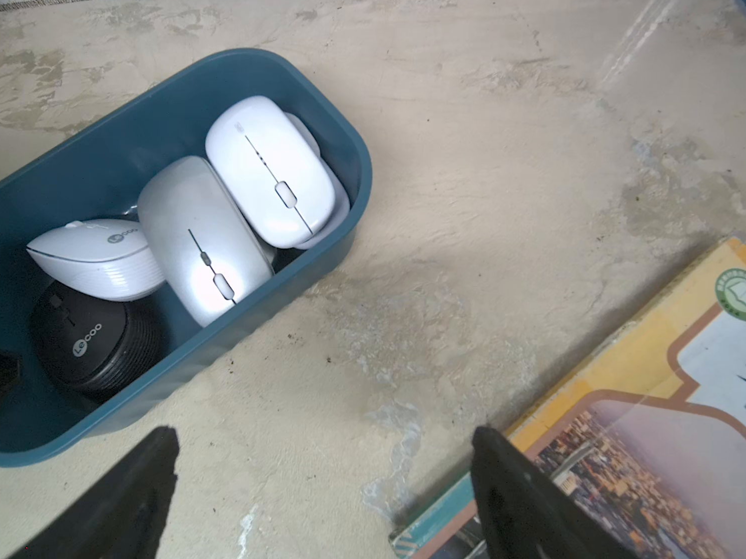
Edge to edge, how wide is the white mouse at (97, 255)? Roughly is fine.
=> about 2 in
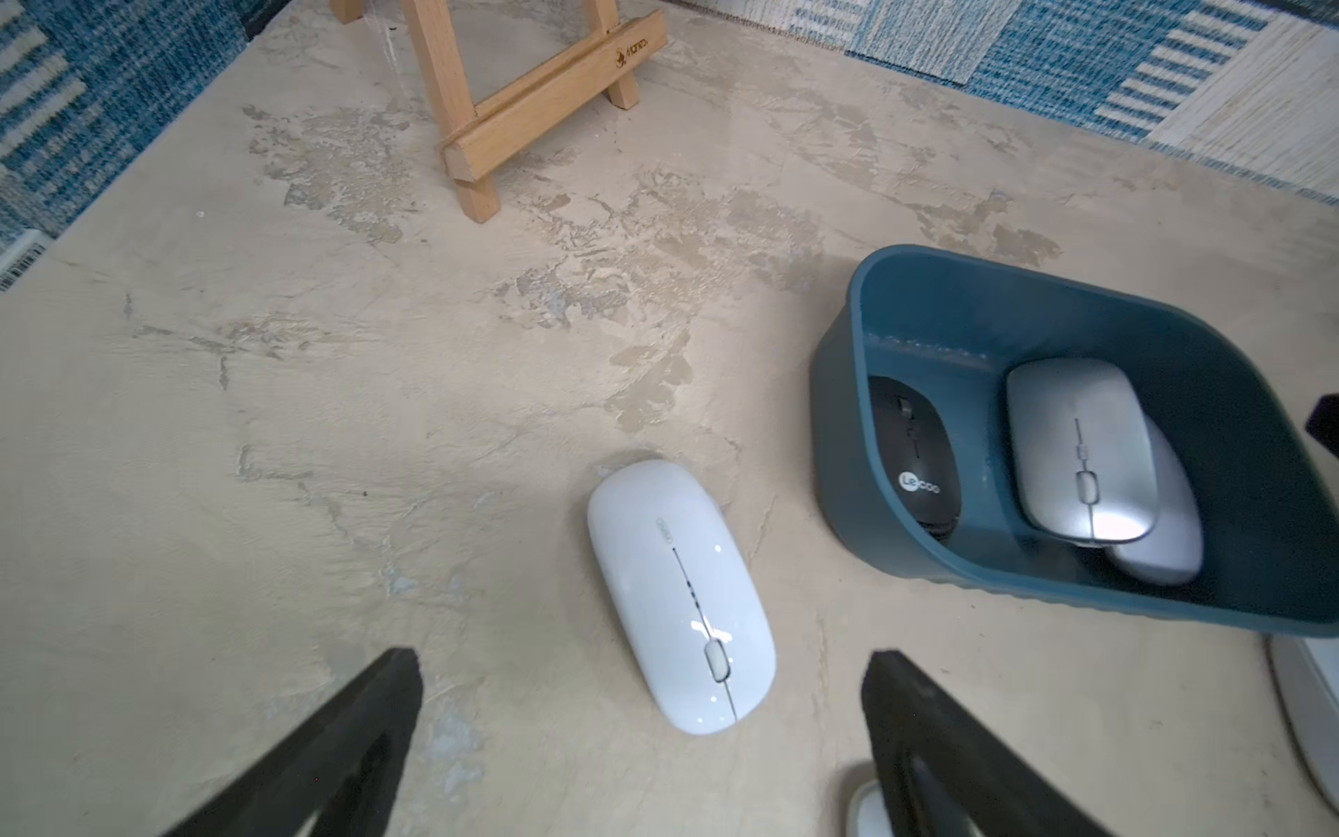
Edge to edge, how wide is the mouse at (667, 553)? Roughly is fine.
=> about 2 in
